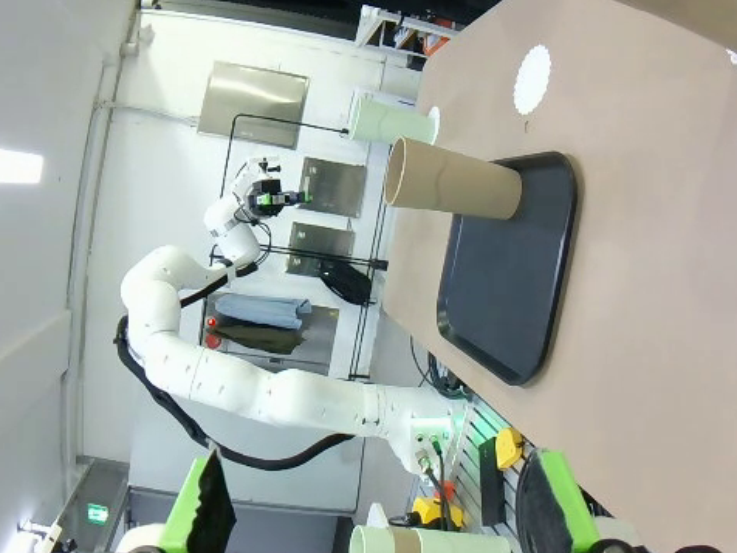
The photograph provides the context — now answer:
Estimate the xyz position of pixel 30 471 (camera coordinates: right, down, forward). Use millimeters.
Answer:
(-2449, 1372, 3370)

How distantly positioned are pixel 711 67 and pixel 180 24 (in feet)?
15.038

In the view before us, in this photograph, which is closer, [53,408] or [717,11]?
[717,11]

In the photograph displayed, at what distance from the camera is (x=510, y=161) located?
0.692m

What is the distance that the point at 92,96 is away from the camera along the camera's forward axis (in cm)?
374.9

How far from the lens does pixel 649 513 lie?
0.366m

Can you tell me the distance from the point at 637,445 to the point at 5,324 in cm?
351.4

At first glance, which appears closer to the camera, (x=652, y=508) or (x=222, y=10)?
(x=652, y=508)

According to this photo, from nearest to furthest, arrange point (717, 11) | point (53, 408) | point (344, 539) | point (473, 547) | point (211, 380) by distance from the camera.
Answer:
point (717, 11), point (473, 547), point (211, 380), point (53, 408), point (344, 539)

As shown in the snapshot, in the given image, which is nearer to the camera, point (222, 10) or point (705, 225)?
point (705, 225)

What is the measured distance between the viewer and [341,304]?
4584 millimetres

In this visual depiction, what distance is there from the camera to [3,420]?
111.79 inches

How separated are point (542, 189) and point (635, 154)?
15.8cm

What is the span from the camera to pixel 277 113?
14.029 ft

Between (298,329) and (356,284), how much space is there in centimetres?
58.1

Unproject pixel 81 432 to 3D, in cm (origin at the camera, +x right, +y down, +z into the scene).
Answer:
(-247.1, 131.2, 426.1)

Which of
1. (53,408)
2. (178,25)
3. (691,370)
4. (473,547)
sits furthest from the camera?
(178,25)

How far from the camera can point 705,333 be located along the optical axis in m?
0.353

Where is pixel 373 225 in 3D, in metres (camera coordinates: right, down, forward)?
(0.043, -0.410, 4.493)

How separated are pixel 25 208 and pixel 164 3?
7.249 ft

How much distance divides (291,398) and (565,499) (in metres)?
0.948

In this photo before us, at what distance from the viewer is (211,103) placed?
13.762 feet

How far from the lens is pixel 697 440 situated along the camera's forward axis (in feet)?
1.110
